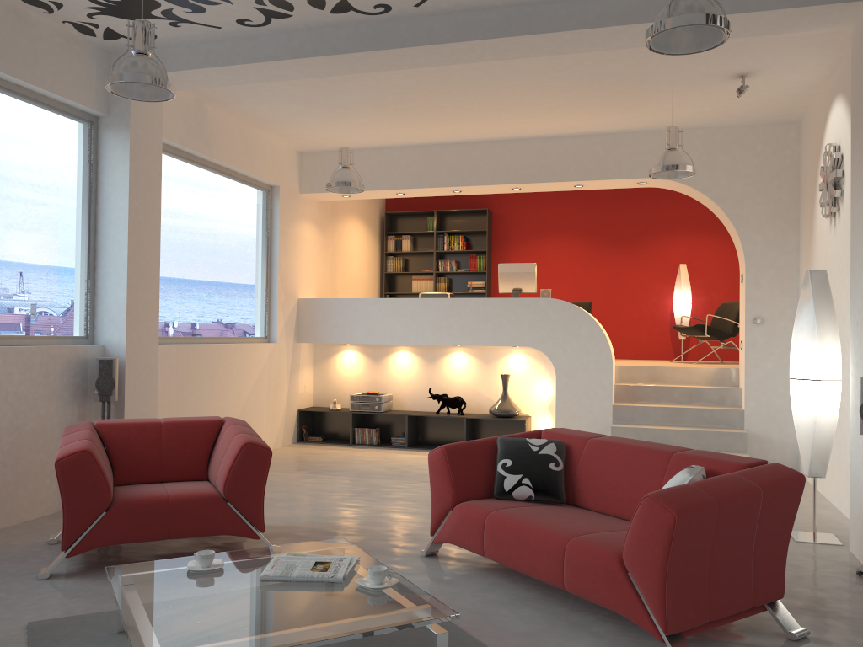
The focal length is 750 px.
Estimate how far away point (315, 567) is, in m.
3.179
